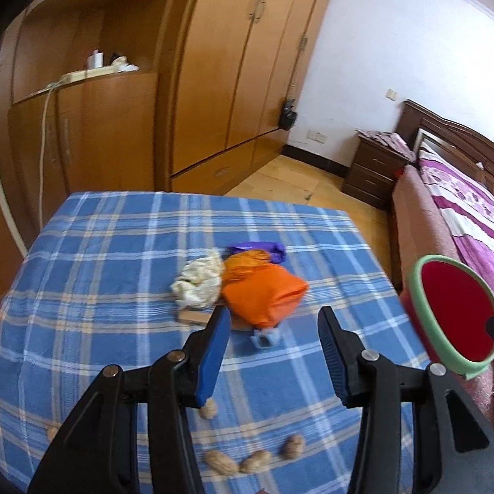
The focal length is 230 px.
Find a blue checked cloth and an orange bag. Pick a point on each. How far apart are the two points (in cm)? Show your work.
Blue checked cloth: pixel (88, 302), depth ≈ 19.4 cm
Orange bag: pixel (263, 297), depth ≈ 21.0 cm
Difference across the image ≈ 19.9 cm
Depth difference = 21.0 - 19.4 = 1.6 cm
Straight-line distance = √(difference across the image² + depth difference²) = √(19.9² + 1.6²) = 20.0 cm
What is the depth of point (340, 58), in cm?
145.5
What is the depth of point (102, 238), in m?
0.261
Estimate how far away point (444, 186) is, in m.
1.288
